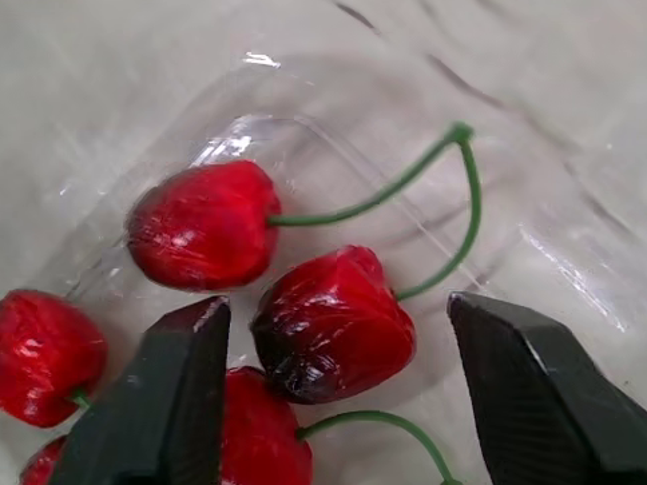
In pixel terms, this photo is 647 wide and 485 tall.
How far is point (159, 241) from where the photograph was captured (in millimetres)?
101

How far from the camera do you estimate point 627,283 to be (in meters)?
0.108

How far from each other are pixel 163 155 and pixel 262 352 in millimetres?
53

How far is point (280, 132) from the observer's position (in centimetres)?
12.0

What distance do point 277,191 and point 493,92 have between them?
5.1 cm

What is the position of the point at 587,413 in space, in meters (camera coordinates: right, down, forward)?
(0.032, 0.021, 0.064)

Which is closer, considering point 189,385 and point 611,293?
point 189,385

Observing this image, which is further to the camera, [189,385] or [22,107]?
[22,107]

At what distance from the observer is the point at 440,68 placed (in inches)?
4.52

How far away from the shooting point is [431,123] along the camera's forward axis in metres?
0.115

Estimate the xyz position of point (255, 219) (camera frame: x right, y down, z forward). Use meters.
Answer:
(-0.014, -0.004, 0.104)

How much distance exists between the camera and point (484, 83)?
113mm

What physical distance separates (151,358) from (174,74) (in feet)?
0.254

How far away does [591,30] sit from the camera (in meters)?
0.112

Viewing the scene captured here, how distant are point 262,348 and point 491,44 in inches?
3.15

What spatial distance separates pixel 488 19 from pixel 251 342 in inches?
3.41

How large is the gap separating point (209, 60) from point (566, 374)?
9.9cm

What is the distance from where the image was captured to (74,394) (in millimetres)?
111

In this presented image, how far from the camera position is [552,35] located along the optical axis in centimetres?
11.3

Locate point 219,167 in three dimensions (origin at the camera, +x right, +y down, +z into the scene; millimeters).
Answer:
(-22, -16, 109)
